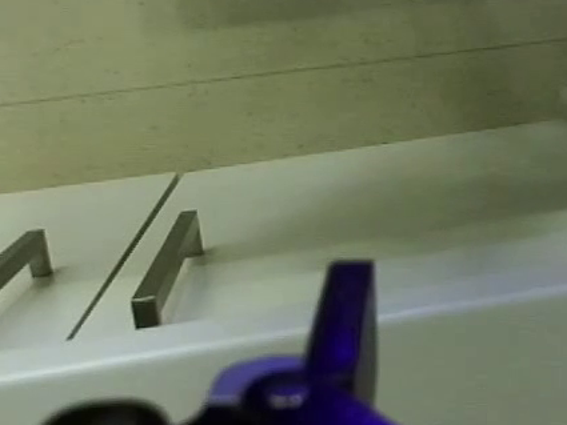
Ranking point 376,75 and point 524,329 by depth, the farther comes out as point 376,75.
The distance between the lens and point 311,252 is 715 mm.
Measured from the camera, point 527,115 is 1328 mm away.
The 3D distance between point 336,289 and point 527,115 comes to 1235 mm.
